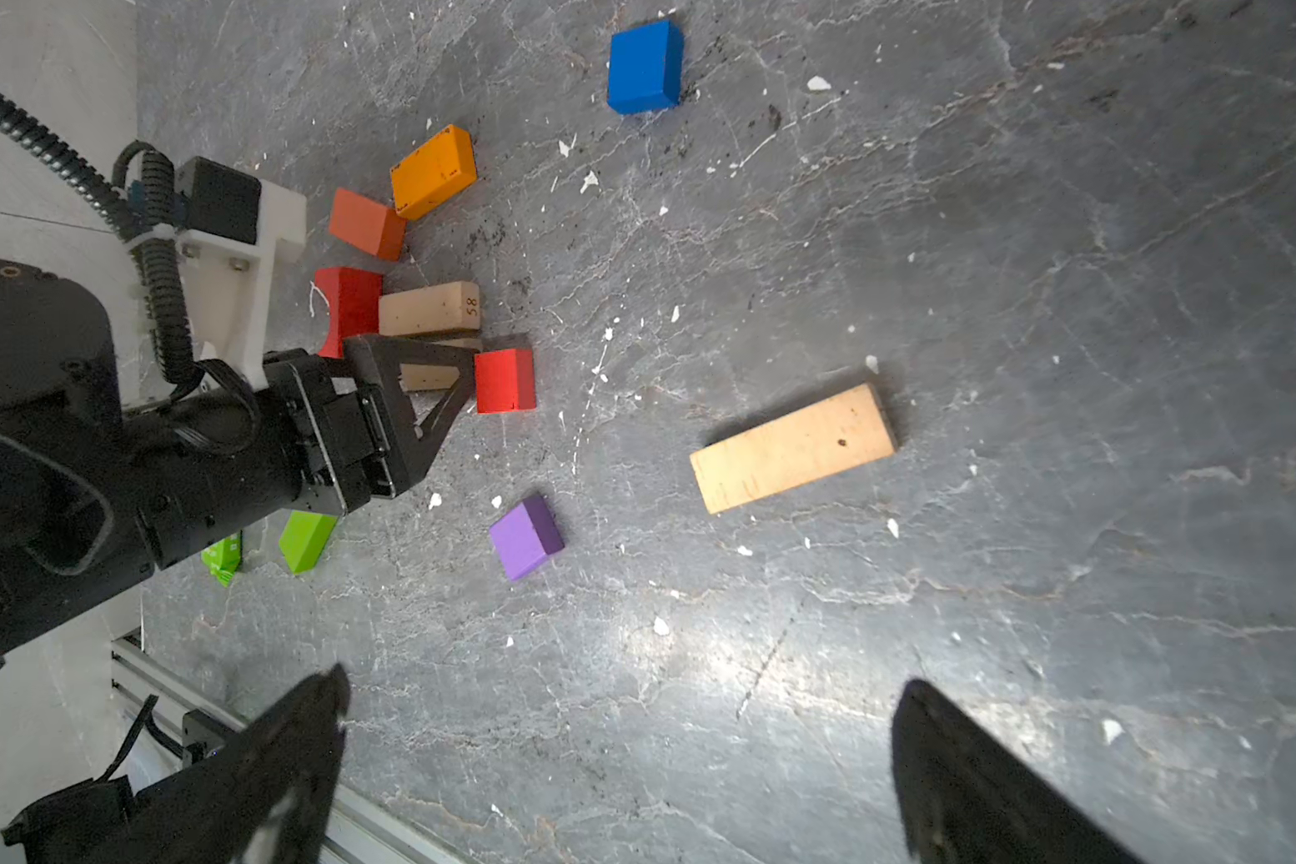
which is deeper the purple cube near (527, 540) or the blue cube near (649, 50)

the purple cube

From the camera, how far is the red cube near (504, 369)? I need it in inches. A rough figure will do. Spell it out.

eleven inches

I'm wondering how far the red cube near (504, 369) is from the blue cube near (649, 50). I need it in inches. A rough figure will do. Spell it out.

six inches

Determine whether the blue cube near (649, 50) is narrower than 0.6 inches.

no

